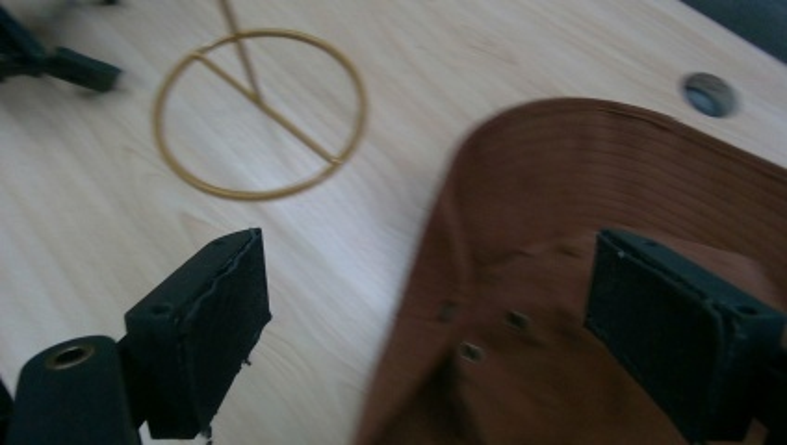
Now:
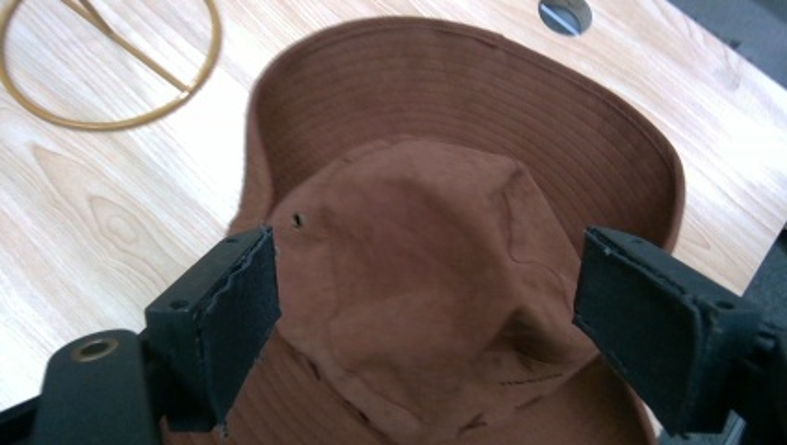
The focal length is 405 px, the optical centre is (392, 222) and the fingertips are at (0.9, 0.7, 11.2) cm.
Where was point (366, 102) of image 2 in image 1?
[535, 184]
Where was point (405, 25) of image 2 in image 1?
[581, 106]
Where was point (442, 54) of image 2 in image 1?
[611, 136]
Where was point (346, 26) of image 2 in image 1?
[527, 106]
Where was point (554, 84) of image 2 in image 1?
[730, 169]
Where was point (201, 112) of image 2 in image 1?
[349, 185]
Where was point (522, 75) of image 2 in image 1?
[694, 159]
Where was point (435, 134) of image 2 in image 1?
[600, 218]
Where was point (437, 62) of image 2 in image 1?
[605, 143]
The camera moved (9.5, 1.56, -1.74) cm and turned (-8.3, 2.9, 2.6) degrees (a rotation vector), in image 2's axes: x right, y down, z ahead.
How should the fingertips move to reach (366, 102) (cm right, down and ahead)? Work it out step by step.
In image 1: (535, 184)
Lens distortion: small
Corrected for the turn = (535, 184) rotated by (8.3, -2.9, -2.6) degrees = (512, 119)
Shift in x = 512 − 366 = 146 px
Pixels from centre = 512 − 392 = 120 px
Depth = (focal length × move right − pixels from centre × move ahead) ÷ shift = (405 × 9.5 − 120 × (-1.74)) ÷ 146 = (3847.5 − (-208.8)) ÷ 146 = 4056.3 ÷ 146 = 27.8 cm
Right of the camera = (x − centre x) × depth ÷ focal length = (366 − 392) × 27.8 ÷ 405 = -1.8 cm
Down from the camera = (y − centre y) × depth ÷ focal length = (102 − 222) × 27.8 ÷ 405 = -8.2 cm
Offset = (right, down, depth) − fingertips = (-1.8, -8.2, 27.8) − (0.9, 0.7, 11.2) = (-2.7, -8.9, 16.6) cm
Is that point where the fingertips would close? no
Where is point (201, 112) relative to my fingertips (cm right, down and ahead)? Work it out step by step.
In image 1: (349, 185)
Lens distortion: small
Corrected for the turn = (349, 185) rotated by (8.3, -2.9, -2.6) degrees = (324, 127)
Shift in x = 324 − 201 = 123 px
Pixels from centre = 324 − 392 = -68 px
Depth = (focal length × move right − pixels from centre × move ahead) ÷ shift = (405 × 9.5 − (-68) × (-1.74)) ÷ 123 = (3847.5 − 118.32) ÷ 123 = 3729.18 ÷ 123 = 30.3 cm
Right of the camera = (x − centre x) × depth ÷ focal length = (201 − 392) × 30.3 ÷ 405 = -14.3 cm
Down from the camera = (y − centre y) × depth ÷ focal length = (112 − 222) × 30.3 ÷ 405 = -8.2 cm
Offset = (right, down, depth) − fingertips = (-14.3, -8.2, 30.3) − (0.9, 0.7, 11.2) = (-15.2, -8.9, 19.1) cm
Is that point where the fingertips would close? no
